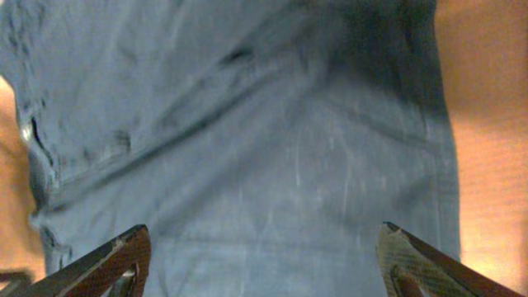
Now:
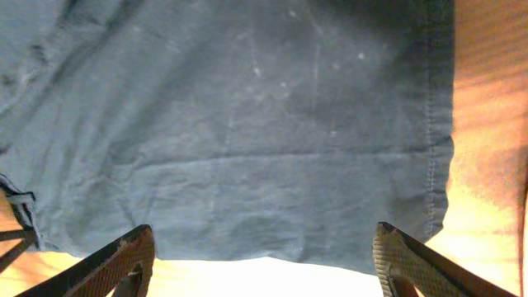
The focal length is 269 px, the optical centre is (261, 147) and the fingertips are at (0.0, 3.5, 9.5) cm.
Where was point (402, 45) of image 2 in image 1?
[416, 176]
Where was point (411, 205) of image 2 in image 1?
out of view
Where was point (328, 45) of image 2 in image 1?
[358, 168]
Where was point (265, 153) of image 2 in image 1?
[296, 246]
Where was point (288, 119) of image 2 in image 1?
[320, 220]
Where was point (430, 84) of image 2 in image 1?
[439, 212]
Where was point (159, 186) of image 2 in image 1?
[197, 260]
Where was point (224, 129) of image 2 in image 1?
[264, 220]
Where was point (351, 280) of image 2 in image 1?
out of view
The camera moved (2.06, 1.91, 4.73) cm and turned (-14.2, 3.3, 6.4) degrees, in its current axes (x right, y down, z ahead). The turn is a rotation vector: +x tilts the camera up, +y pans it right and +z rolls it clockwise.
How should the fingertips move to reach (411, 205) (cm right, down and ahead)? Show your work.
Match in image 1: out of view, so can't triangulate
Depth ≈ 17.6 cm
Right of the camera = (x − centre x) × depth ÷ focal length = (411 − 261) × 17.6 ÷ 269 = 9.8 cm
Down from the camera = (y − centre y) × depth ÷ focal length = (205 − 147) × 17.6 ÷ 269 = 3.8 cm
Offset = (right, down, depth) − fingertips = (9.8, 3.8, 17.6) − (0.0, 3.5, 9.5) = (9.8, 0.3, 8.1) cm
Between the fingers? no
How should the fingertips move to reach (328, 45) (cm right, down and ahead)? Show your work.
Match in image 1: (358, 168)
Lens distortion: small
Corrected for the turn = (358, 168) rotated by (14.2, -3.3, -6.4) degrees = (340, 91)
Shift in y = 91 − 45 = 46 px
Pixels from centre = 91 − 147 = -56 px
Depth = (focal length × move down − pixels from centre × move ahead) ÷ shift = (269 × 1.91 − (-56) × 4.73) ÷ 46 = (513.79 − (-264.88)) ÷ 46 = 778.67 ÷ 46 = 16.9 cm
Right of the camera = (x − centre x) × depth ÷ focal length = (328 − 261) × 16.9 ÷ 269 = 4.2 cm
Down from the camera = (y − centre y) × depth ÷ focal length = (45 − 147) × 16.9 ÷ 269 = -6.4 cm
Offset = (right, down, depth) − fingertips = (4.2, -6.4, 16.9) − (0.0, 3.5, 9.5) = (4.2, -9.9, 7.4) cm
Between the fingers? no
